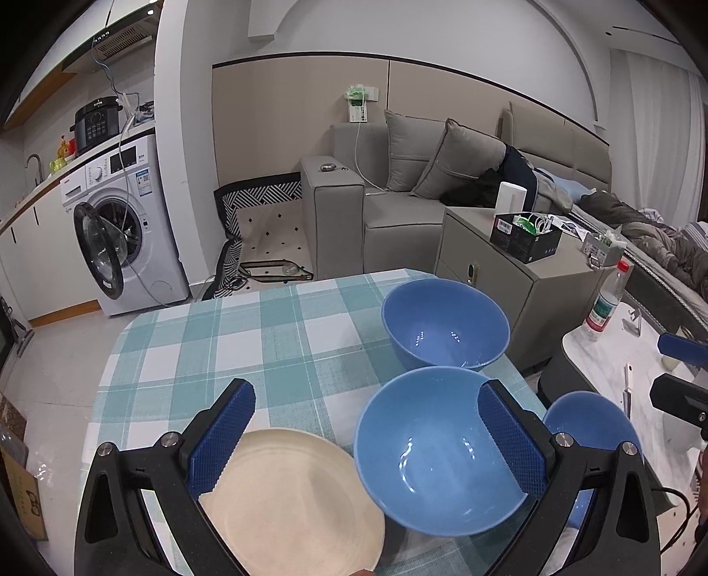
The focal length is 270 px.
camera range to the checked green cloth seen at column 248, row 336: 41.2 centimeters
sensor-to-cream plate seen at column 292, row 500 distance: 21.9 centimeters
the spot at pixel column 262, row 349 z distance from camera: 39.4 centimeters
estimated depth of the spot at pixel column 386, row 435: 24.8 centimeters
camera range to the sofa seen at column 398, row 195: 134.7 centimeters
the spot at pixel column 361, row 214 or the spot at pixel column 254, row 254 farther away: the spot at pixel column 254, row 254
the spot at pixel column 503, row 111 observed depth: 143.7 centimeters
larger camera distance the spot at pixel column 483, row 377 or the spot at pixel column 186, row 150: the spot at pixel column 186, row 150
